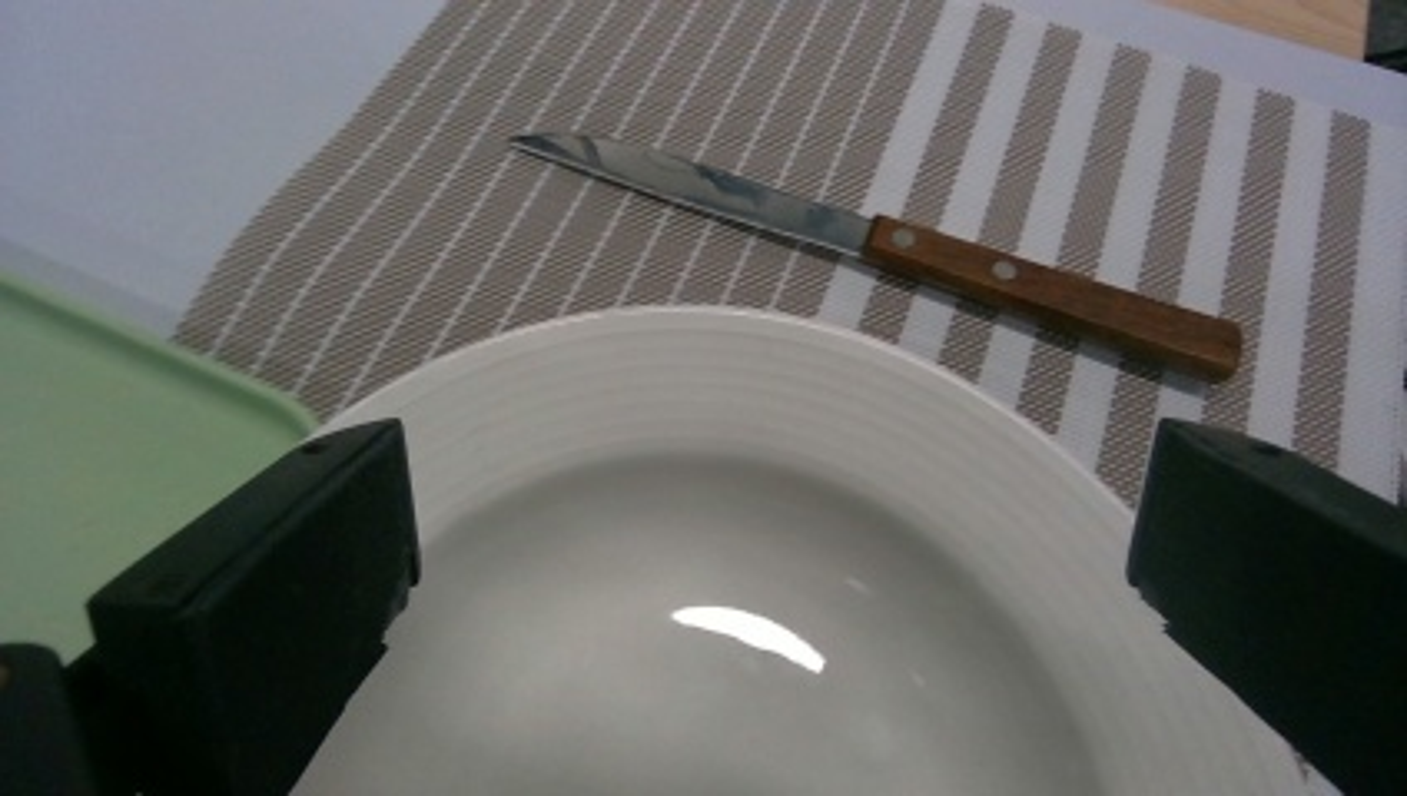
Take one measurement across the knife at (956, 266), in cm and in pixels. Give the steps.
Physical size ≈ 20.1 cm
Opposite edges: (532, 133), (1238, 355)
Apparent size = √((1238 − 532)² + (355 − 133)²) = 740 px
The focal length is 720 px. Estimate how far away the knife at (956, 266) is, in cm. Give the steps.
Distance = focal length × physical size ÷ apparent size = 720 × 20.1 ÷ 740 = 19.6 cm
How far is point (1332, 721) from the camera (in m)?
0.068
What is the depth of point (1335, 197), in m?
0.211
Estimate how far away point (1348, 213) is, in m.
0.209
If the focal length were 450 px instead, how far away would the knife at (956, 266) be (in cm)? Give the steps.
Distance = focal length × physical size ÷ apparent size = 450 × 20.1 ÷ 740 = 12.2 cm
